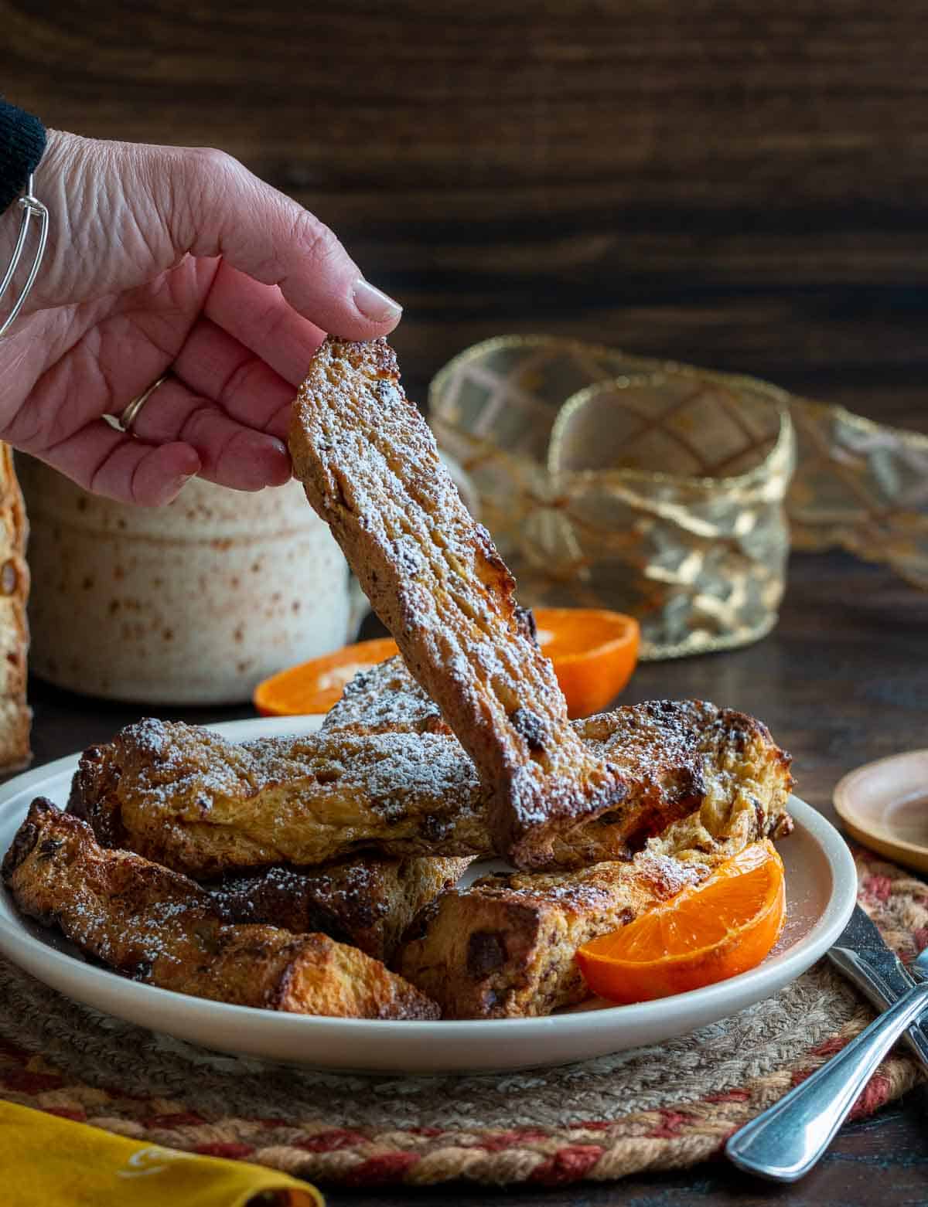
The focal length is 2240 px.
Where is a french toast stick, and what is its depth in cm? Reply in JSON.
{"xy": [442, 597], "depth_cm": 47.9}
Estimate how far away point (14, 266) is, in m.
0.52
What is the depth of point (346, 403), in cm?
50.8
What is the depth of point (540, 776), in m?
0.46
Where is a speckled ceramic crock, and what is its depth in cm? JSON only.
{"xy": [179, 590], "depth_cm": 67.4}
